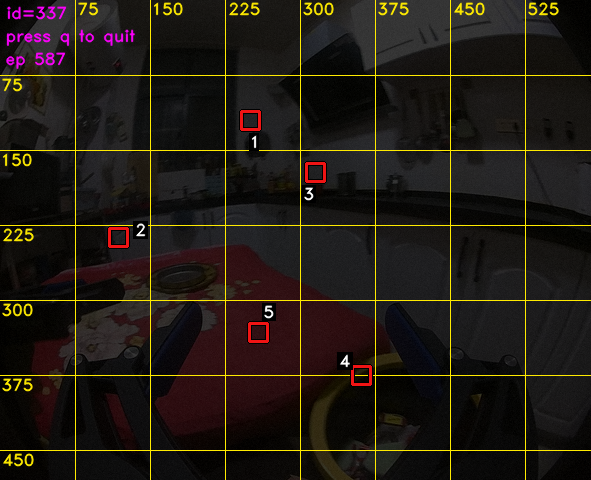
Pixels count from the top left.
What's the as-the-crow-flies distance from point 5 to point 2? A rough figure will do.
162 centimetres
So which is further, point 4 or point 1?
point 1
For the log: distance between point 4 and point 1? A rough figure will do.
257 centimetres
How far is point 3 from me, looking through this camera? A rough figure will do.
202 centimetres
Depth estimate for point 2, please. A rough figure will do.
133 centimetres
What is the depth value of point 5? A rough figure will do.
34 centimetres
